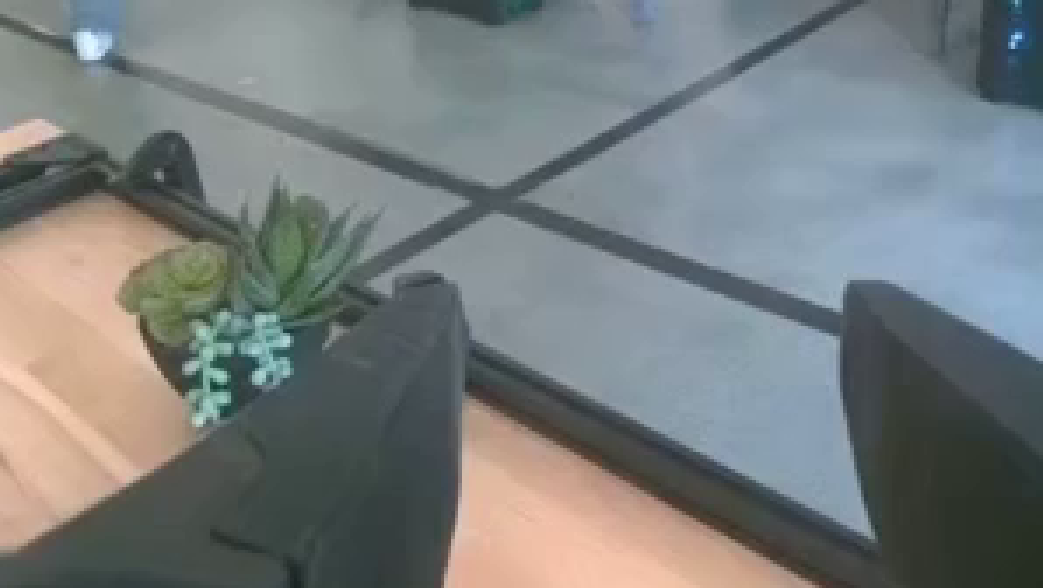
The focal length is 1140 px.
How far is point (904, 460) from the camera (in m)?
0.090
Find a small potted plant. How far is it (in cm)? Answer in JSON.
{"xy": [239, 309], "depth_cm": 57.5}
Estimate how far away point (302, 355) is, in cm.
58.6
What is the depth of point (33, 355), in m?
0.683
